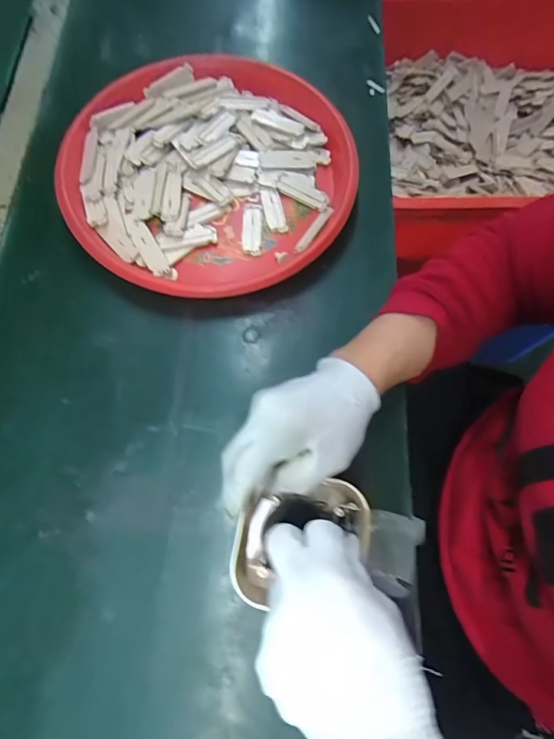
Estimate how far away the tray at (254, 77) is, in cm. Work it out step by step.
Edges: (54, 175), (359, 175)
True span ≈ 31.3 cm
Span in the image = 359 − 54 = 305 px
Focal length ≈ 410 px
Depth = focal length × true span / span in the image = 410 × 31.3 / 305 = 42.1 cm
